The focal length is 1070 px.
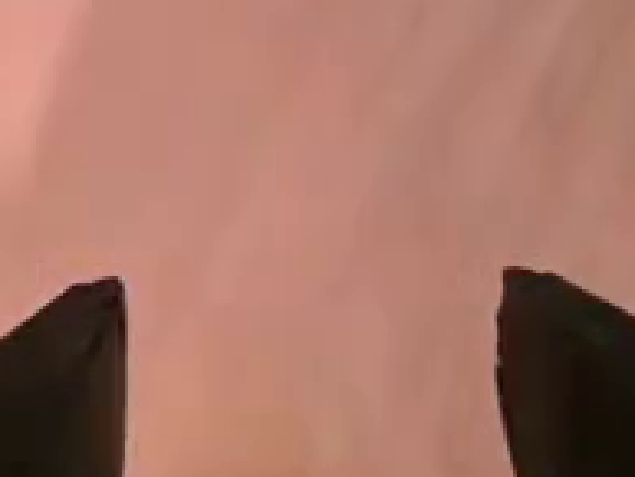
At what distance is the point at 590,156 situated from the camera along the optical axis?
0.751 feet

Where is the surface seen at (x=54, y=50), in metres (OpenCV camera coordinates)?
(-0.060, -0.042, 0.235)

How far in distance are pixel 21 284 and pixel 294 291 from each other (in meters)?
0.07

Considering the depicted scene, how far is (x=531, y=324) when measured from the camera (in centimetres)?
9.8

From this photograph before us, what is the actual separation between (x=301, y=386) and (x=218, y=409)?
2.1cm

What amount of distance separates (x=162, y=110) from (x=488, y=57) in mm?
72

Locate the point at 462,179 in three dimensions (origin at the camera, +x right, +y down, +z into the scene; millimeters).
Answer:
(31, -13, 234)

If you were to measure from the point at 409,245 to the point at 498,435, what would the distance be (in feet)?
0.16

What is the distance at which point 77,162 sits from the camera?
24.3 cm

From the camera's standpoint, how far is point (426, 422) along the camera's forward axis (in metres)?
0.26

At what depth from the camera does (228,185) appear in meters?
0.24

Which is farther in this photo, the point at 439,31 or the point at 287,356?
the point at 287,356

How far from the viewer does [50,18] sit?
0.762ft

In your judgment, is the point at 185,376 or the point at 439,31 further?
the point at 185,376

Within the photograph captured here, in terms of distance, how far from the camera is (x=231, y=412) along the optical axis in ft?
0.85

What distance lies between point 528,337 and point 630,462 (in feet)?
0.06

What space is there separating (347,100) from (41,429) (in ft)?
0.54

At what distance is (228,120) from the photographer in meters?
0.23

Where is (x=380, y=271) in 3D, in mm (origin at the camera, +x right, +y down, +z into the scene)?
(13, 7, 243)

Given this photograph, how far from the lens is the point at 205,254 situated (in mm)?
247
